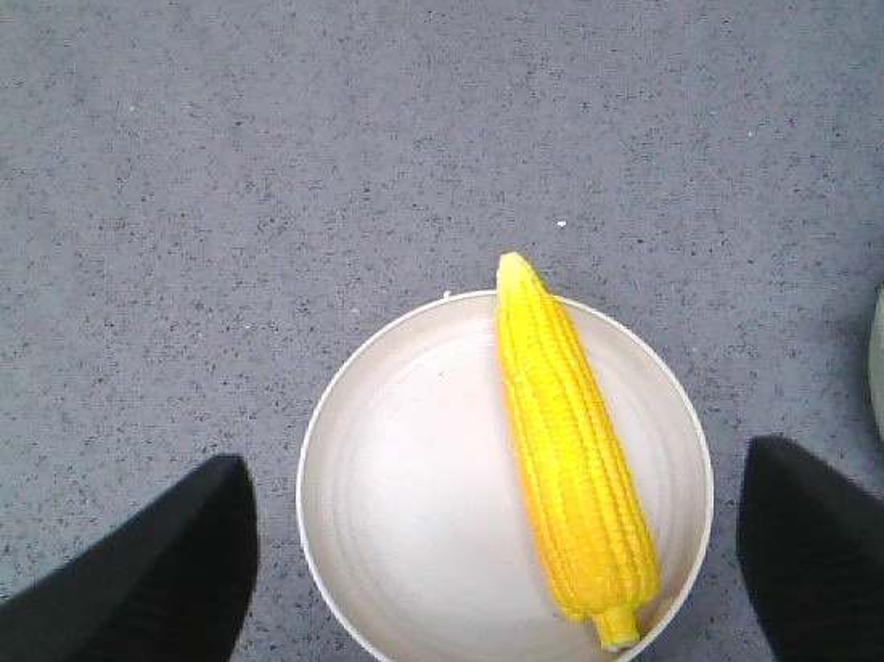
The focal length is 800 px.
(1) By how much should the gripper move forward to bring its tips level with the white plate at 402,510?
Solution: Around 0.223 m forward.
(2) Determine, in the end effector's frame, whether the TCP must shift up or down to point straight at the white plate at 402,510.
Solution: The gripper should go down.
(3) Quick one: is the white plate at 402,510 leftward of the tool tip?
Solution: Yep
